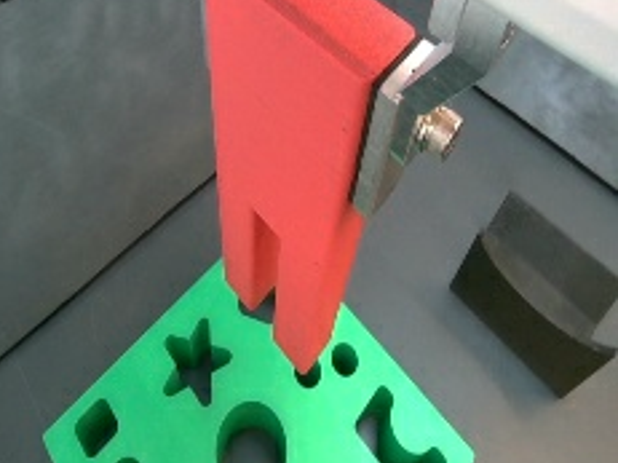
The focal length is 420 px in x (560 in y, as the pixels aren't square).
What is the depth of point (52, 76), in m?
0.398
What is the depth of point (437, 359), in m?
0.399
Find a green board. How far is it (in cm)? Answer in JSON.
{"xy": [172, 424], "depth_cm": 31.8}
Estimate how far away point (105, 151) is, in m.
0.428
